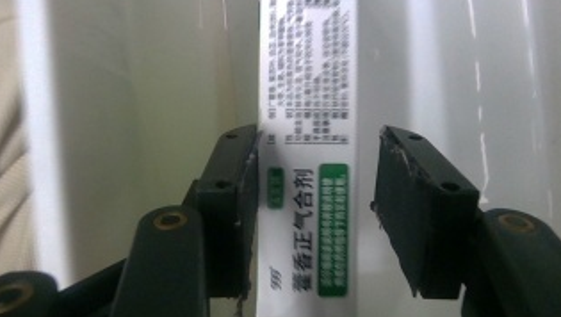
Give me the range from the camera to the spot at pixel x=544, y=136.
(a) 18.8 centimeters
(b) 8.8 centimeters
a

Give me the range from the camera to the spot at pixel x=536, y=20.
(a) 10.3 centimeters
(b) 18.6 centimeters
b

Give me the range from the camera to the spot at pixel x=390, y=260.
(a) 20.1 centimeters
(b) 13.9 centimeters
a

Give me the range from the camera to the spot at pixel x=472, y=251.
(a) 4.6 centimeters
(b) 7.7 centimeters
b

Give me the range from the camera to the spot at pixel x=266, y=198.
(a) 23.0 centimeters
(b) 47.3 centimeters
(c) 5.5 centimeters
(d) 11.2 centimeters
d

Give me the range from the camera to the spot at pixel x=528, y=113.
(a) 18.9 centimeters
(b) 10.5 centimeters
a

